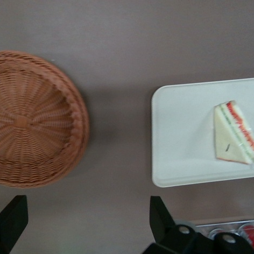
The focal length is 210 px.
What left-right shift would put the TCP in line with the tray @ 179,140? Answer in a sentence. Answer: The TCP must translate sideways to align with the tray @ 179,140, by 197 mm right.
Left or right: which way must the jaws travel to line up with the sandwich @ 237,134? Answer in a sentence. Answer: The sandwich @ 237,134 lies to the gripper's right.
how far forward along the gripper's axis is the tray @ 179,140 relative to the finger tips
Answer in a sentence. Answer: The approach depth from the fingertips to the tray @ 179,140 is about 351 mm.
